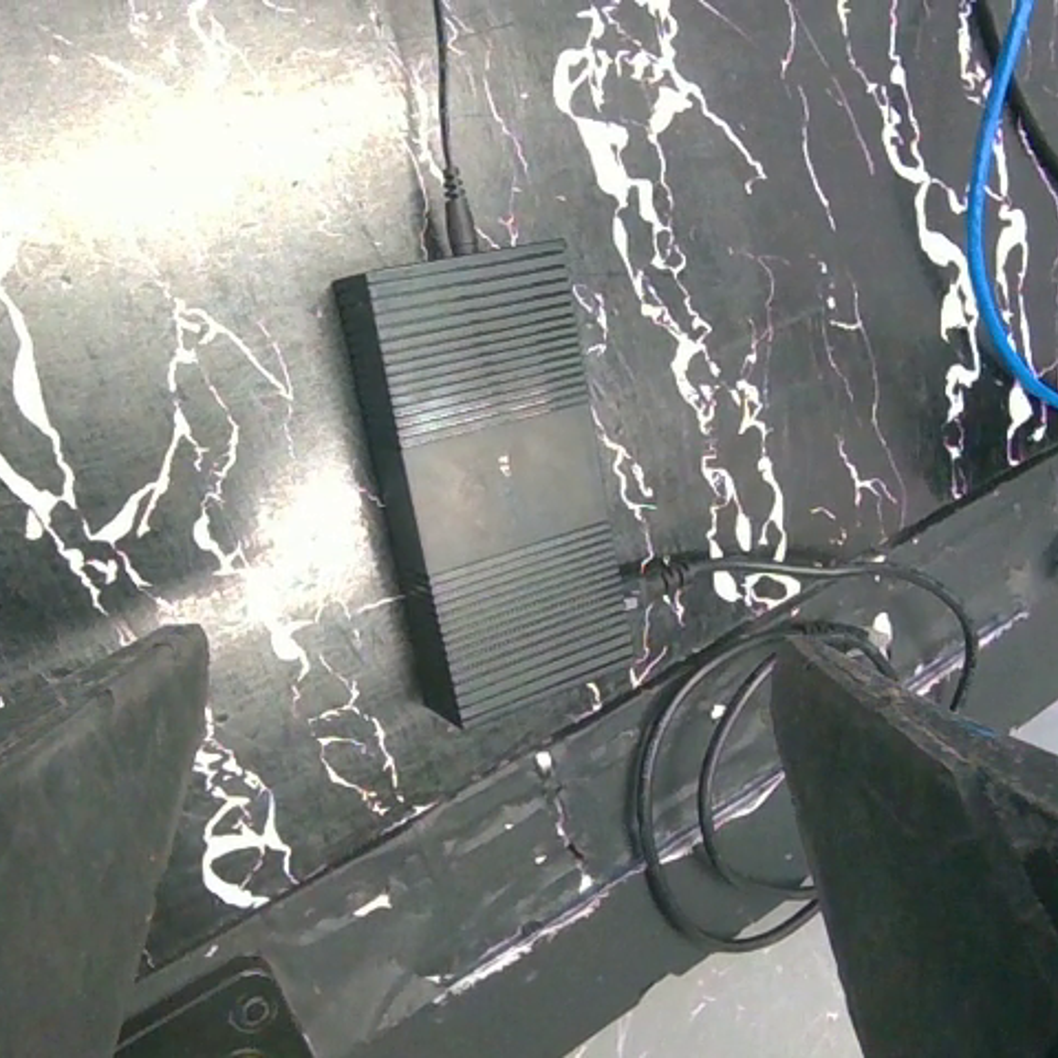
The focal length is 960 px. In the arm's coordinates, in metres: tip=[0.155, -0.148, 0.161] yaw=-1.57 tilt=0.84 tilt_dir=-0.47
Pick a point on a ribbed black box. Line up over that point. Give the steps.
Ribbed black box: pixel (461, 340)
Where the gripper would land: (257, 529)
Gap right in the picture: about 0.055 m
Gap up in the picture: about 0.056 m
Picture right, in the arm's axes = (cos(yaw), sin(yaw)) = (cos(-1.57), sin(-1.57)) = (0.001, -1.000)
Picture up, in the arm's axes = (-sin(yaw), cos(yaw)) = (1.000, 0.001)
Move = gap right * picture right + gap up * picture up = 0.055 * (0.001, -1.000) + 0.056 * (1.000, 0.001) = (0.056, -0.055) m
Target = tip + move = (0.155, -0.148) + (0.056, -0.055) = (0.211, -0.203) m
Length of the move = sqrt(0.056^2 + (-0.055)^2) = 0.078 m
Lined up before moving (within 0.02 m)? 0.078 >= 0.02, so no
